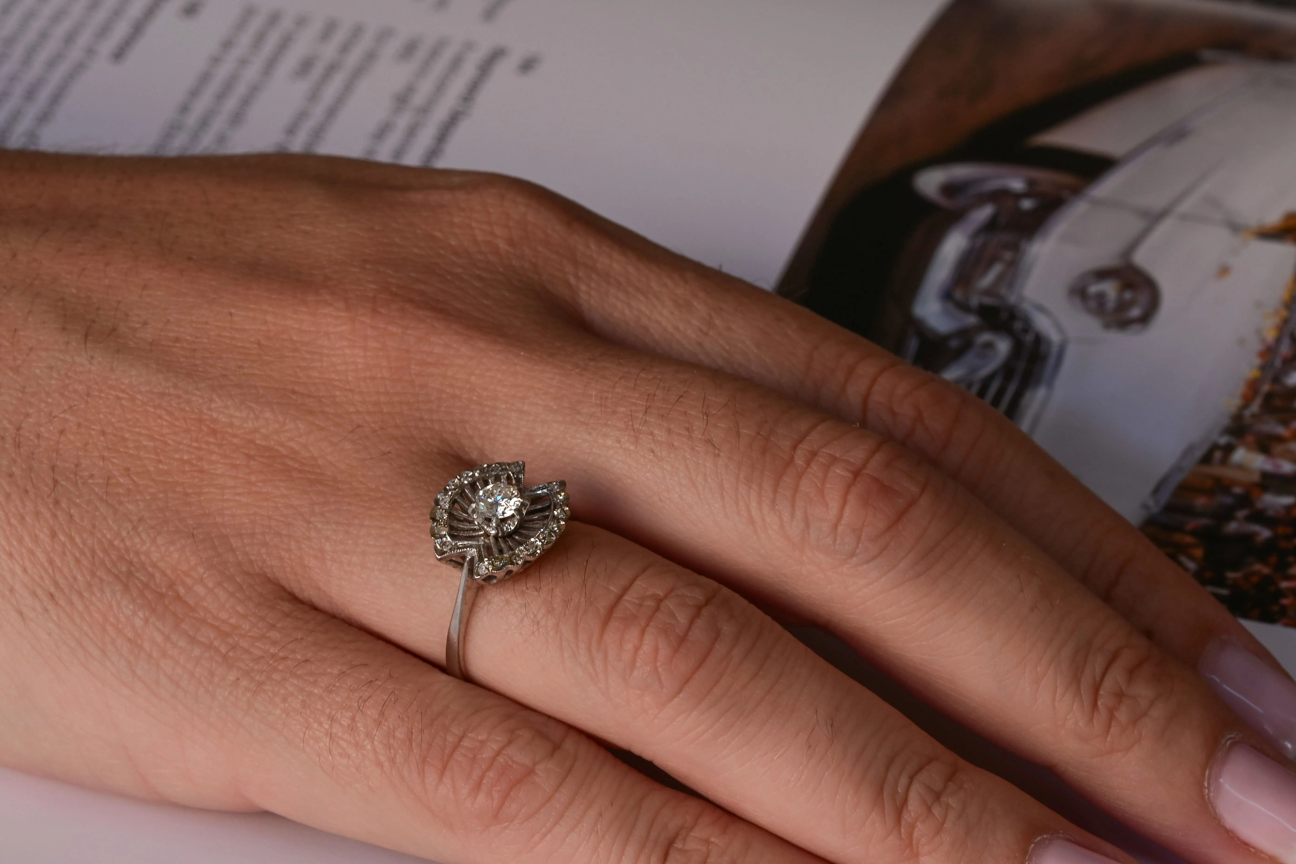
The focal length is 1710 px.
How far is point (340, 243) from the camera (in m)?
0.197
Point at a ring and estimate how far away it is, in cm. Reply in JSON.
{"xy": [491, 533], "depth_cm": 16.2}
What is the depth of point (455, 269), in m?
0.193
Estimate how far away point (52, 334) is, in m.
0.190
